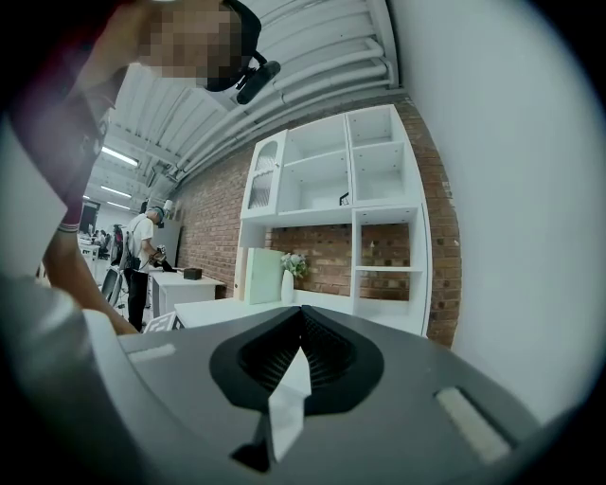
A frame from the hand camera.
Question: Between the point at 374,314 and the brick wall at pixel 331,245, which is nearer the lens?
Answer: It's the point at 374,314.

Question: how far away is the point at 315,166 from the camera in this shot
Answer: Estimated at 80.3 cm.

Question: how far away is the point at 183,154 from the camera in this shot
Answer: Approximately 219.3 cm.

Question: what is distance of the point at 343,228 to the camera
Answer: 90.4 cm, roughly.

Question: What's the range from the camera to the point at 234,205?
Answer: Roughly 148.5 cm from the viewpoint.

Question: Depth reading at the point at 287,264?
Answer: Somewhere near 87.1 cm.

